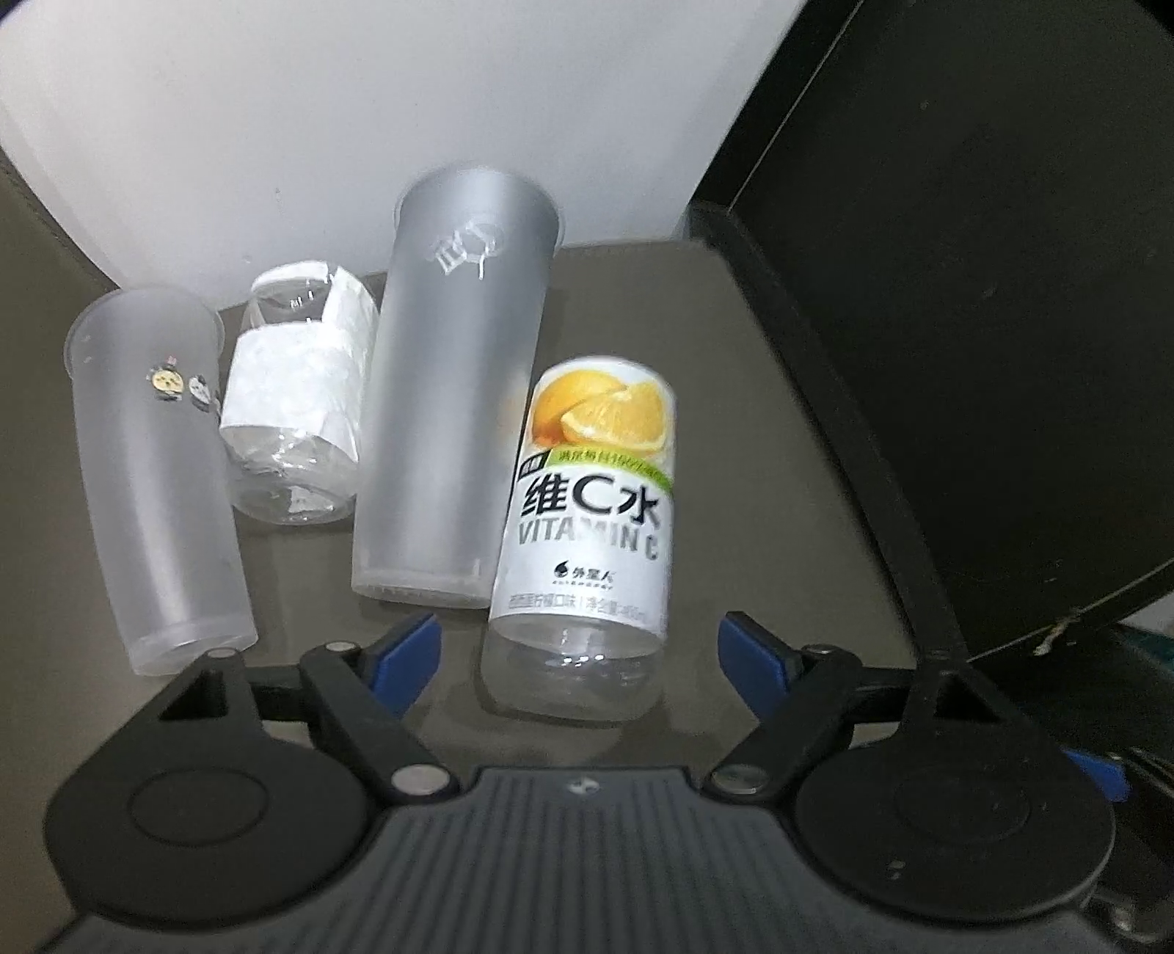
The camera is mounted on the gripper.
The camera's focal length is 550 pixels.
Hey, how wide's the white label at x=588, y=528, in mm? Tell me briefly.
The real-world width of the white label at x=588, y=528 is close to 56 millimetres.
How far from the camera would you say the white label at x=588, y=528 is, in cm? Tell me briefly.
In camera coordinates, the white label at x=588, y=528 has a depth of 17.4 centimetres.
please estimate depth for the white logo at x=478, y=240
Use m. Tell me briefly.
From the viewpoint of this photo, the white logo at x=478, y=240 is 0.208 metres away.
